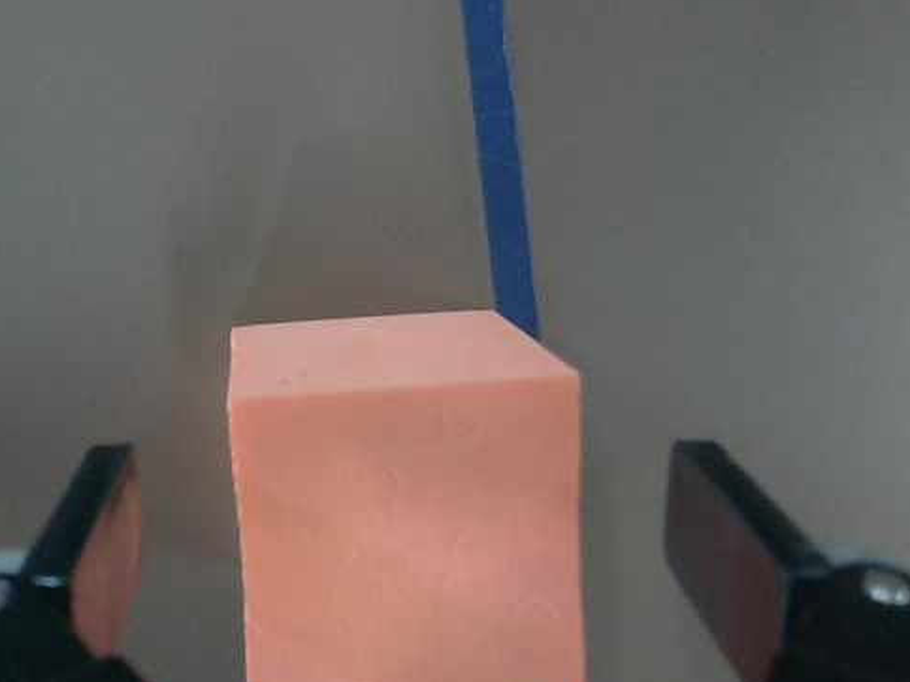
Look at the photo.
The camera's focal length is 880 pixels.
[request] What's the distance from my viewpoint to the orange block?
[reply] 151mm from the camera.
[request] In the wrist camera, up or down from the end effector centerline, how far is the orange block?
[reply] Offset is 7mm up.
